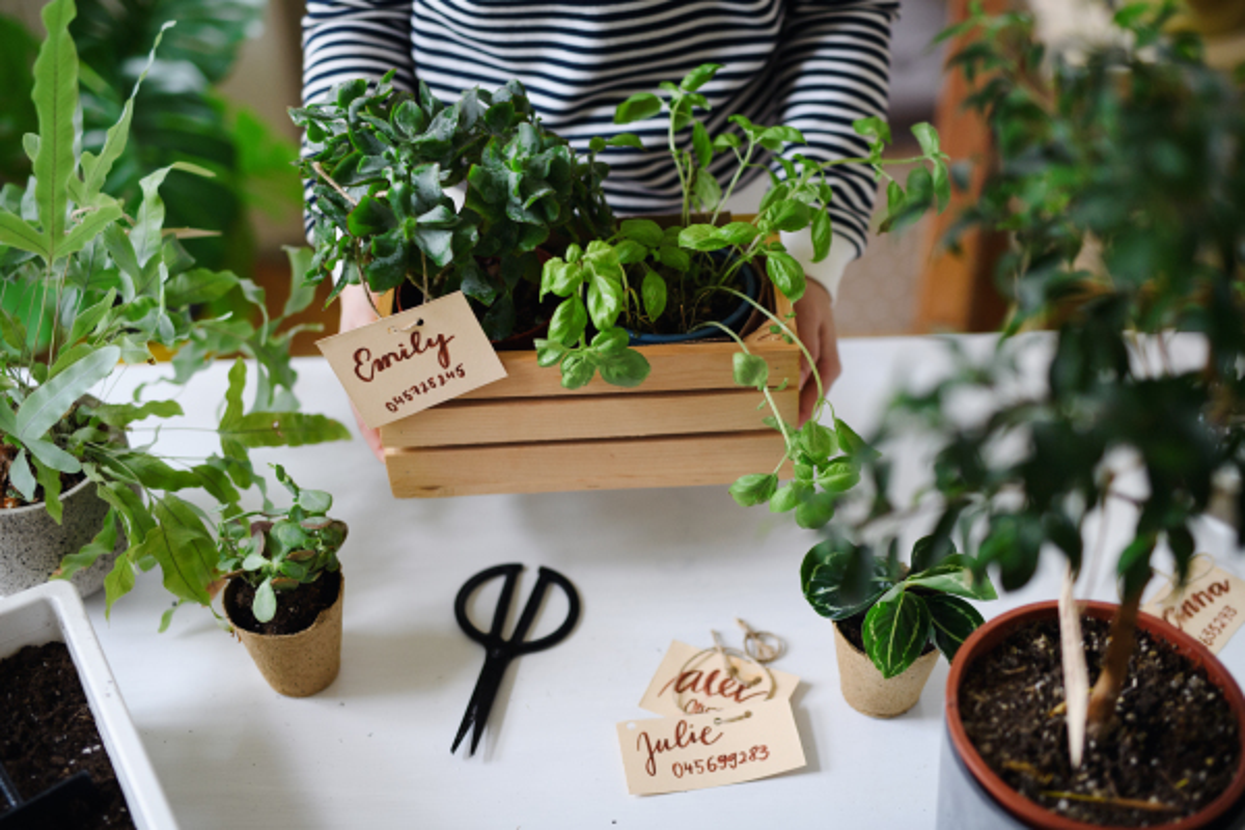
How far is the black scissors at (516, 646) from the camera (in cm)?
91.4
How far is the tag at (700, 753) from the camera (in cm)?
80.9
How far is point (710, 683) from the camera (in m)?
0.867
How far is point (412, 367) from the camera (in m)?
0.820
